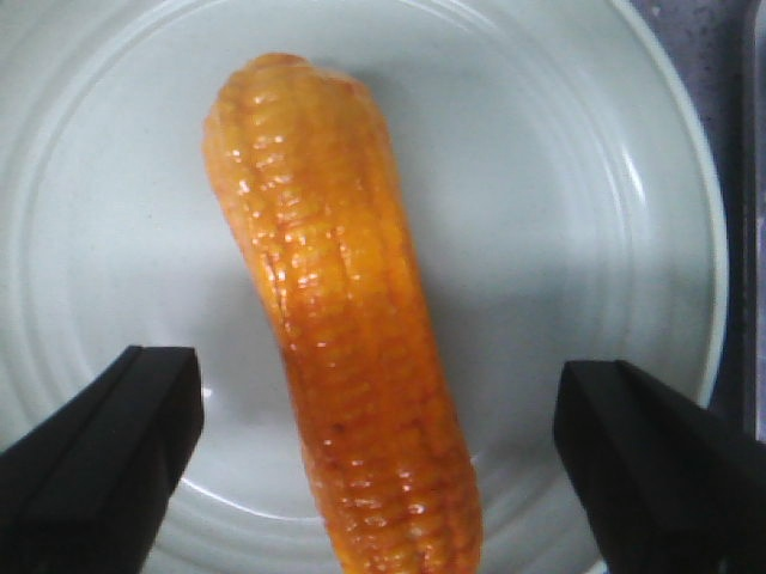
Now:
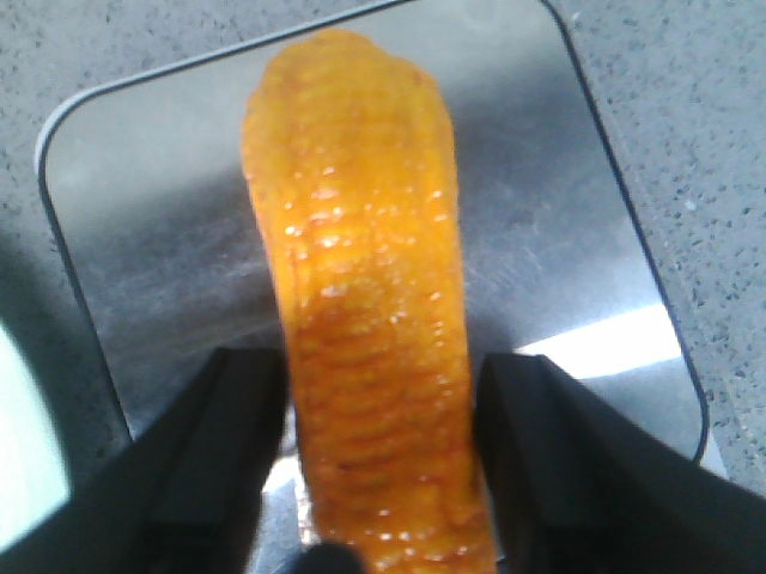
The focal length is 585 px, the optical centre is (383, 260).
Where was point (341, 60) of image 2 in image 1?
moved
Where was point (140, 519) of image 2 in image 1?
on the gripper
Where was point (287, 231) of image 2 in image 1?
moved
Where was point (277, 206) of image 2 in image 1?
moved
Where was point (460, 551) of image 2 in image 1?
moved
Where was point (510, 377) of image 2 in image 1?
on the gripper
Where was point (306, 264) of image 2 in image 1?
moved
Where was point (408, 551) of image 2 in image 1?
moved
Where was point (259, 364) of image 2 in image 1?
on the gripper
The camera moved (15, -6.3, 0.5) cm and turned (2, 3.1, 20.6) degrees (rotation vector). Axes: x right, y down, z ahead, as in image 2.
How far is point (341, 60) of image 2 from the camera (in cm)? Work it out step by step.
Same point in image 1: it moved, so can't triangulate
Estimated depth ≈ 10.5 cm
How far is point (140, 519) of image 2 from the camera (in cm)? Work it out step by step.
Same point in image 1: it moves with the camera, so can't triangulate
Estimated depth ≈ 7.2 cm
